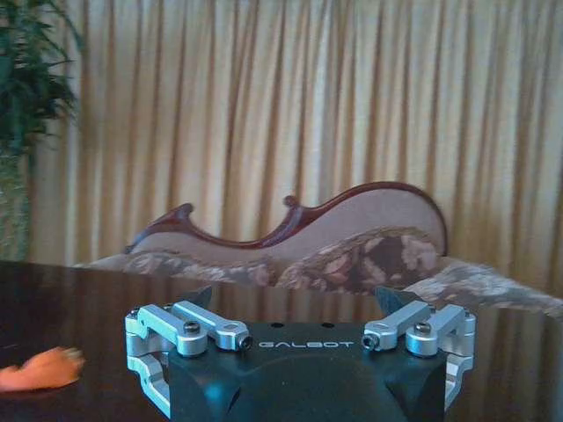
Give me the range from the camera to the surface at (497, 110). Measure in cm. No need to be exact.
It's roughly 222 cm from the lens.
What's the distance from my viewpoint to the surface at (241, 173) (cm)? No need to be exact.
238 cm from the camera.
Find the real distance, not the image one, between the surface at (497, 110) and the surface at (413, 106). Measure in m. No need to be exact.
They're about 0.54 m apart.
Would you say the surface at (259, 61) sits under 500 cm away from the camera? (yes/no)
yes
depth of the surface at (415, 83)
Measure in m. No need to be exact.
Around 2.25 m.
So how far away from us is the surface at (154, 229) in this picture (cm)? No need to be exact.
That's 186 cm.
